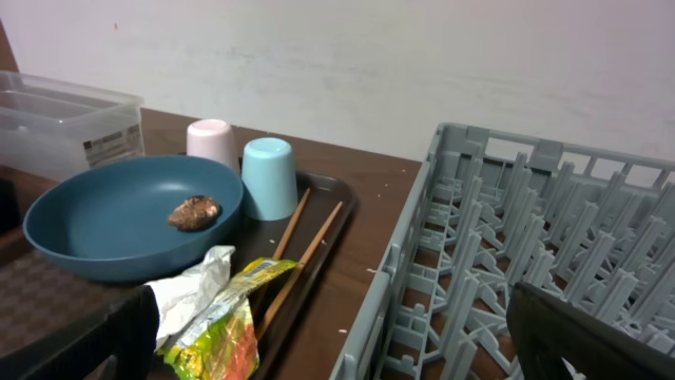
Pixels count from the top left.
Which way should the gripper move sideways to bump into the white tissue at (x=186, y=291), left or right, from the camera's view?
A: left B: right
A

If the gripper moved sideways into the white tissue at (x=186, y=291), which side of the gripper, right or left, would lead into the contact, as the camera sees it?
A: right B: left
B

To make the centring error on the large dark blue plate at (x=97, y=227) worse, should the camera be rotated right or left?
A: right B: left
A

